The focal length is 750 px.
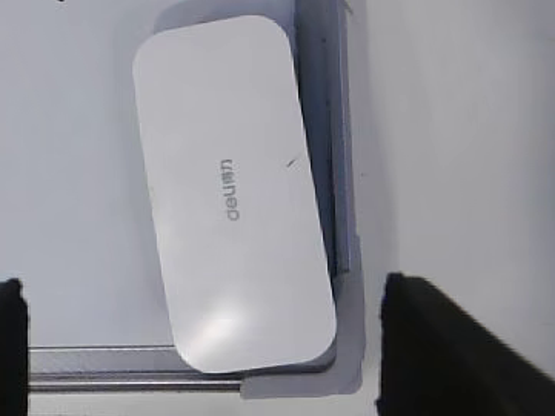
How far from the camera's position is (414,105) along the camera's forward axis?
32.4cm

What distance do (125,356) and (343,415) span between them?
0.312 feet

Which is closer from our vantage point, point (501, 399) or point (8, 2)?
point (501, 399)

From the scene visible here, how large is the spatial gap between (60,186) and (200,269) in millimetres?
79

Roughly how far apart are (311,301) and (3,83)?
16.1 cm

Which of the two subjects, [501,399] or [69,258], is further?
[69,258]

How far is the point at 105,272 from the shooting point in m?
0.319

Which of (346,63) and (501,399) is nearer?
(501,399)

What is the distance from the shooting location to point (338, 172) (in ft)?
1.030

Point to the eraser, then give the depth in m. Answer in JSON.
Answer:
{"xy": [234, 192], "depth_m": 0.283}

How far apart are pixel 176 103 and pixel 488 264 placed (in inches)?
5.76

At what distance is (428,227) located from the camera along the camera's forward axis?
1.068ft

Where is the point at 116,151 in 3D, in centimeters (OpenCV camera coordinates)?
(-6.9, -2.4, 31.7)

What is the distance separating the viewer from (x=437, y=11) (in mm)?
322

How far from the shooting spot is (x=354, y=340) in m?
0.312

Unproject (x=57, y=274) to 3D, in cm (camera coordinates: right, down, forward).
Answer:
(-9.4, 2.9, 31.9)

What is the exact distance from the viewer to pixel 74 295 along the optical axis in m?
0.319

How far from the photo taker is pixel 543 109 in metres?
0.324
